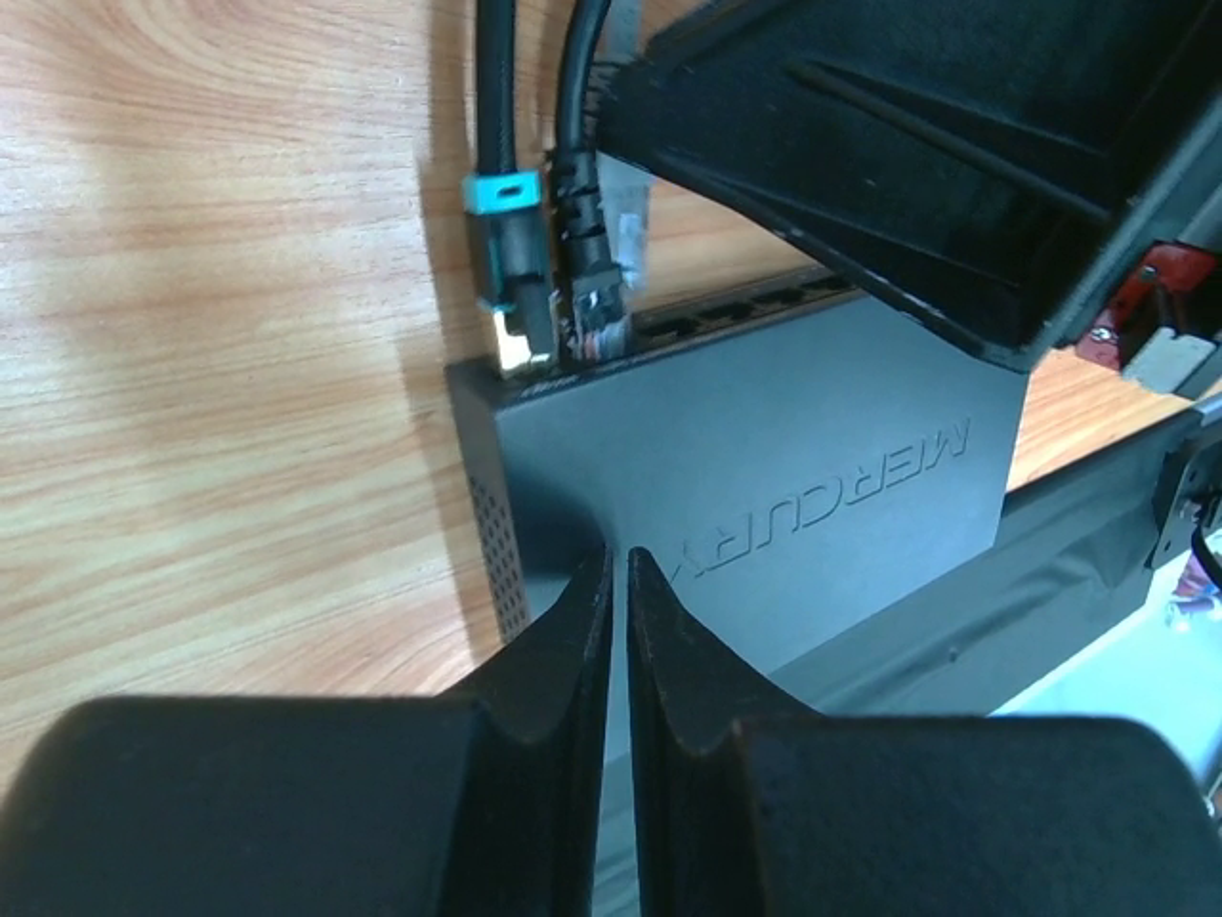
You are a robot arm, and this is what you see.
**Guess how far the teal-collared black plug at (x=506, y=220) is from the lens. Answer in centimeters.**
It's 12.3 centimeters away.

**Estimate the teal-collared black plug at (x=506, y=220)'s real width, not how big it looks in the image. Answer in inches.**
I'd estimate 0.5 inches.

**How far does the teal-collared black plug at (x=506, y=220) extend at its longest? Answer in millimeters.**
Roughly 32 millimeters.

